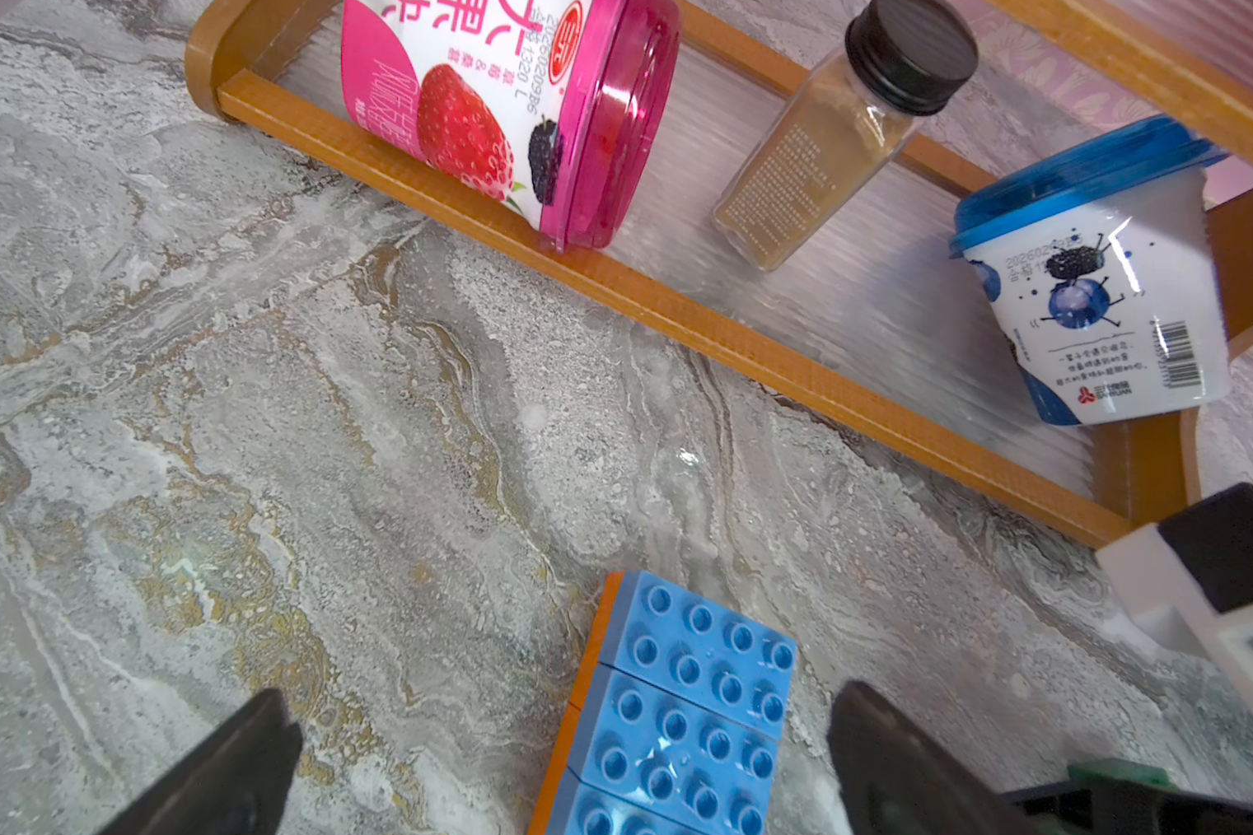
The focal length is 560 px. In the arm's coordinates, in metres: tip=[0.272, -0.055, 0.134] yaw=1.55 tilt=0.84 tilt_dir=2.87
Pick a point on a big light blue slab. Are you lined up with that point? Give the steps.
Big light blue slab: at (680, 732)
Where the gripper would land if it went straight down: (475, 652)
Error right in the image: about 0.061 m
Error up in the image: about -0.021 m
Image right, in the arm's axes = (cos(yaw), sin(yaw)) = (cos(1.55), sin(1.55)) = (0.021, 1.000)
Image up, in the arm's axes = (-sin(yaw), cos(yaw)) = (-1.000, 0.021)
Move = error right * image right + error up * image up = 0.061 * (0.021, 1.000) + (-0.021) * (-1.000, 0.021) = (0.022, 0.061) m
New position = tip + move = (0.272, -0.055) + (0.022, 0.061) = (0.294, 0.006) m
Distance to move = sqrt(0.022^2 + 0.061^2) = 0.065 m
Lined up (within 0.02 m)? 0.065 >= 0.02, so no
